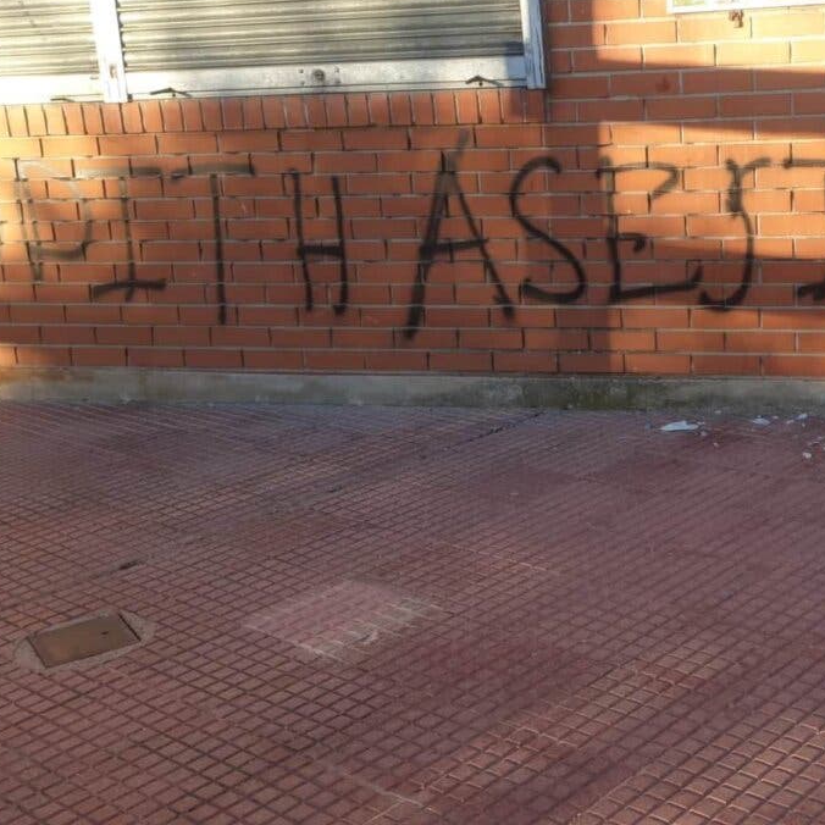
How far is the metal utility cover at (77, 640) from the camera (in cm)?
436.7
